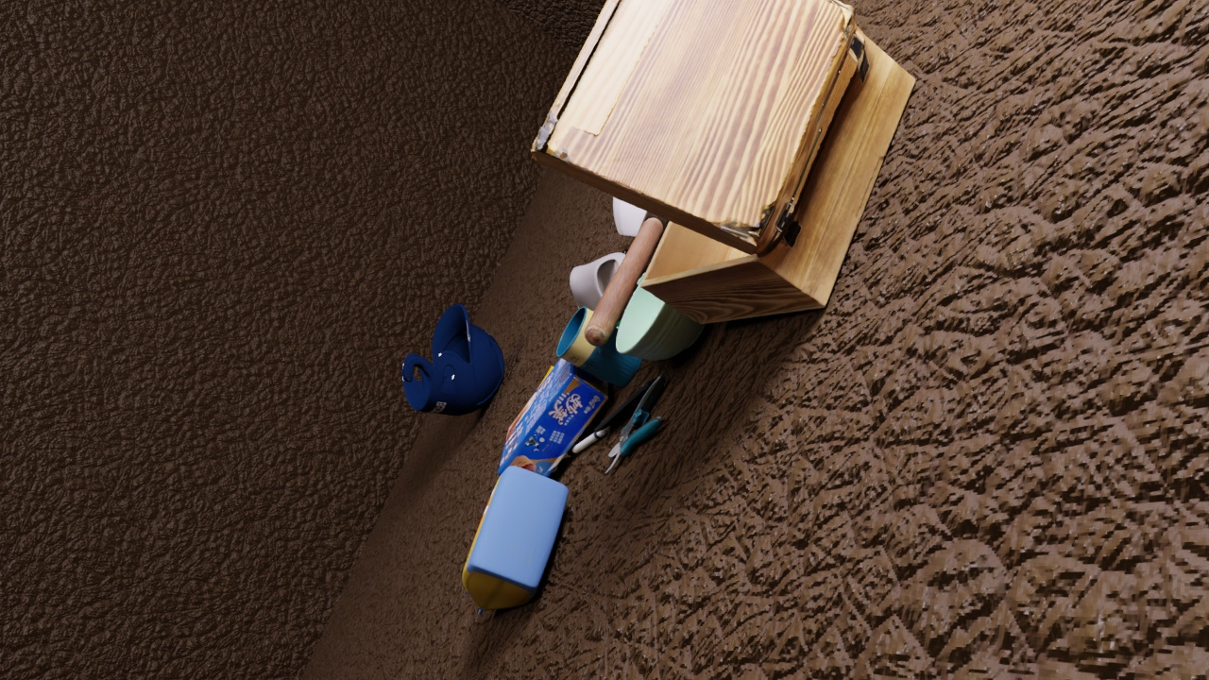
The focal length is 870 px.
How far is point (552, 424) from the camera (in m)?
1.312
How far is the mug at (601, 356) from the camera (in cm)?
127.2
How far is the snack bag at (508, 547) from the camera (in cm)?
122.3
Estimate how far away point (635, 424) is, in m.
1.079
